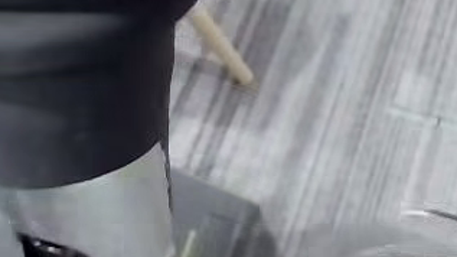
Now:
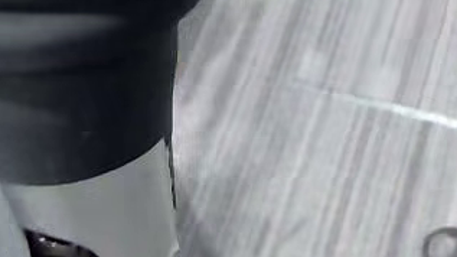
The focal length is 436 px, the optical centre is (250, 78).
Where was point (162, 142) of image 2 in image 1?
on the gripper
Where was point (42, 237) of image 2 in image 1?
on the gripper
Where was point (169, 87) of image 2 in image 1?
on the gripper
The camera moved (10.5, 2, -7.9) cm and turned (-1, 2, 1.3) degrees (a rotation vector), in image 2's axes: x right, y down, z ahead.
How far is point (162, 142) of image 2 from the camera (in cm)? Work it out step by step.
Match in image 1: it moves with the camera, so can't triangulate
Depth ≈ 7.3 cm
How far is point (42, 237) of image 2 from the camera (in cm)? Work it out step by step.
Match in image 1: it moves with the camera, so can't triangulate
Depth ≈ 6.8 cm
